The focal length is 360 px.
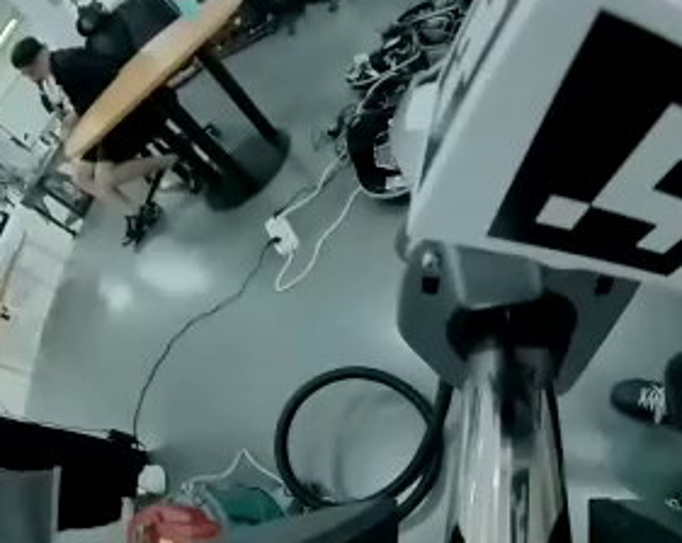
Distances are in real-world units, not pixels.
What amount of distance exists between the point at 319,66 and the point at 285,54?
0.607 m

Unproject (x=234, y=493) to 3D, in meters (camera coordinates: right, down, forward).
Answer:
(-0.347, 0.616, 1.000)

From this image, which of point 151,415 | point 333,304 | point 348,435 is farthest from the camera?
point 151,415

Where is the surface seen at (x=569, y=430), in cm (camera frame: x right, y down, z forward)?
(55.6, 40.6, 74.4)

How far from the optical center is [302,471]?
1.138m

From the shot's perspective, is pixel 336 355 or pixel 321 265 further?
pixel 321 265

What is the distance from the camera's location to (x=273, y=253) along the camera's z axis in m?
1.691

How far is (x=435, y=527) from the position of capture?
0.823m

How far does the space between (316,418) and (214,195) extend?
149.2cm

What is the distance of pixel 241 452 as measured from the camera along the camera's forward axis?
51.50 inches

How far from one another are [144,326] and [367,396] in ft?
4.768

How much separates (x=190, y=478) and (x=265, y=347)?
620 millimetres

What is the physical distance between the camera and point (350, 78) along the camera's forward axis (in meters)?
1.949

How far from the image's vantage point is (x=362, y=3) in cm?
282.7

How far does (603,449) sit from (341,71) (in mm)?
2426

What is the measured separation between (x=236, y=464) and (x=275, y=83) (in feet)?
7.883

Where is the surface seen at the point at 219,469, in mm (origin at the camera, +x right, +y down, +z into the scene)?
(-499, 714, 1334)

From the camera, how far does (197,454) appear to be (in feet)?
4.678

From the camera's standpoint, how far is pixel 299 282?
4.984 feet

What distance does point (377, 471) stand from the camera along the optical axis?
0.996 meters

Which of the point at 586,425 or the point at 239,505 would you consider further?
the point at 239,505

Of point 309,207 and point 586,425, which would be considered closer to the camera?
point 586,425

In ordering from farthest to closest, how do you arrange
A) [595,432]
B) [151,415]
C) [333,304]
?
1. [151,415]
2. [333,304]
3. [595,432]
